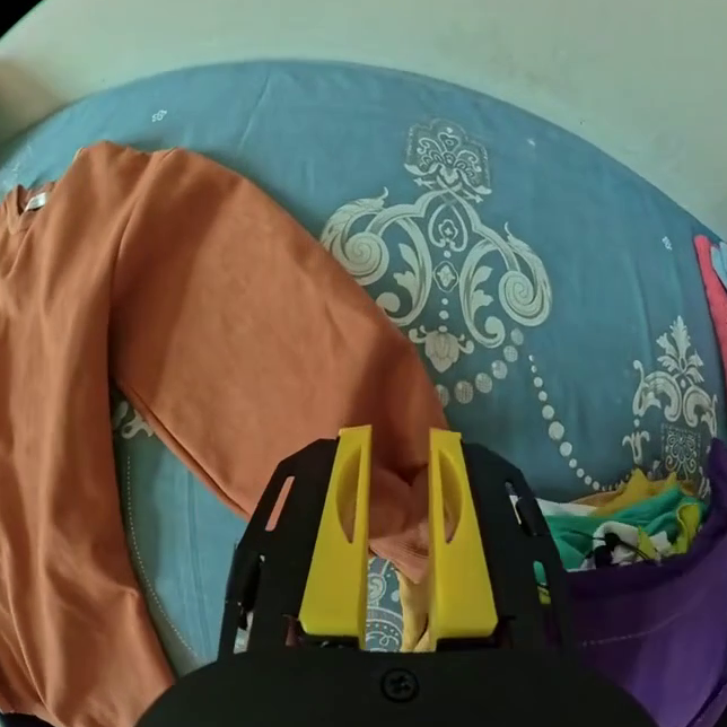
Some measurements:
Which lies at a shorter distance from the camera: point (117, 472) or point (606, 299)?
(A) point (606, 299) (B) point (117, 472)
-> (B)
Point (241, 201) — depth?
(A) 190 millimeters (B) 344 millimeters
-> (B)
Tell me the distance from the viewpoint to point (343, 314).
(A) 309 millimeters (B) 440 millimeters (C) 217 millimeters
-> (A)
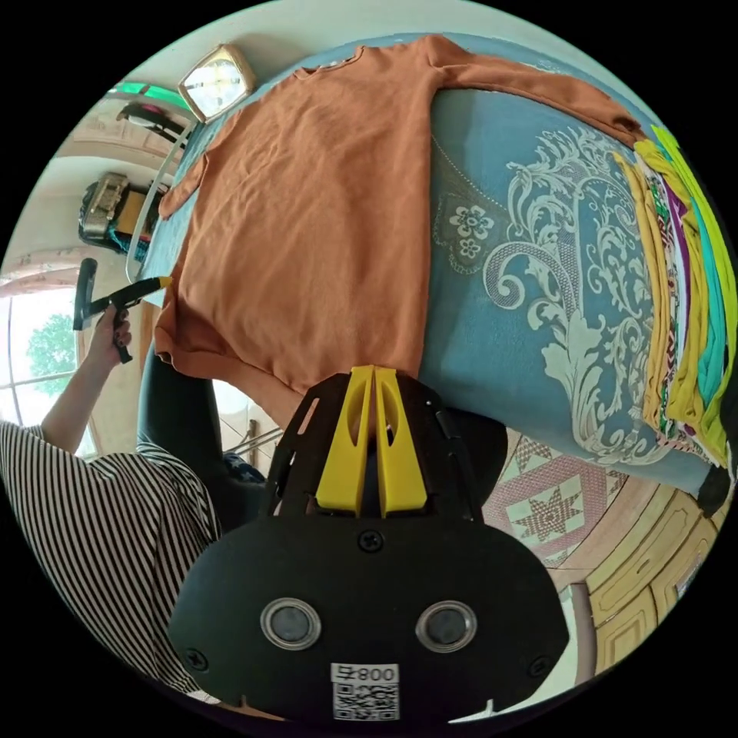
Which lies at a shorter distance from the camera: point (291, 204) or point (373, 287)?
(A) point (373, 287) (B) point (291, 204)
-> (A)
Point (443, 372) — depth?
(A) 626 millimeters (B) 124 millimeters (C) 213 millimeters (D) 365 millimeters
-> (C)
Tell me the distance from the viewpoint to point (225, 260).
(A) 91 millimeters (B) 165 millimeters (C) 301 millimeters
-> (C)
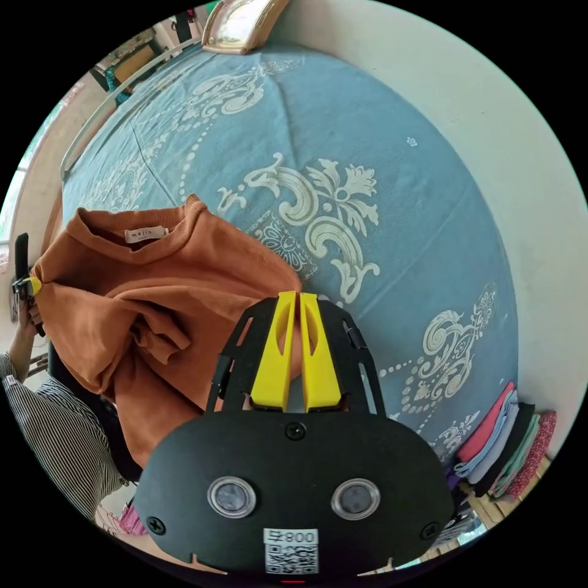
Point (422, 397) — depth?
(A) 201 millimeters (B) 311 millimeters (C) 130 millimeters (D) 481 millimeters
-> (B)
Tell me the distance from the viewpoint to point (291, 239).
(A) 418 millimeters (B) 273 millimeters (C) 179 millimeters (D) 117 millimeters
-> (B)
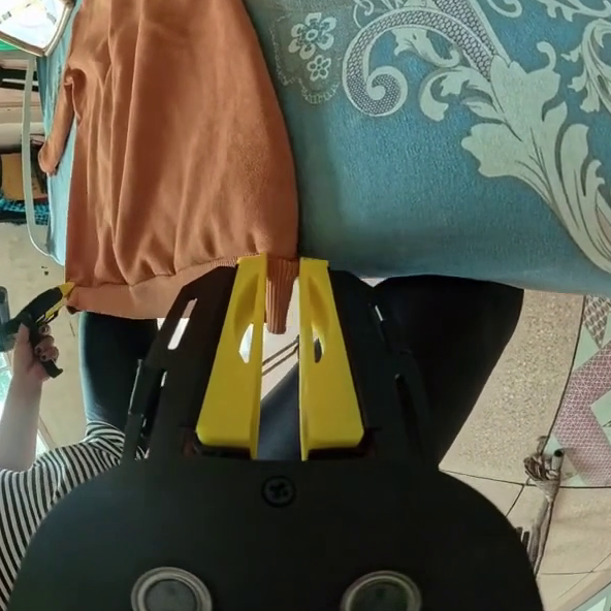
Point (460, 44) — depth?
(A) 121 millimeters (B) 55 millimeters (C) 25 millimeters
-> (A)
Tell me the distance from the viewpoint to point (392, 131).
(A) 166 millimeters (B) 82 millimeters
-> (A)
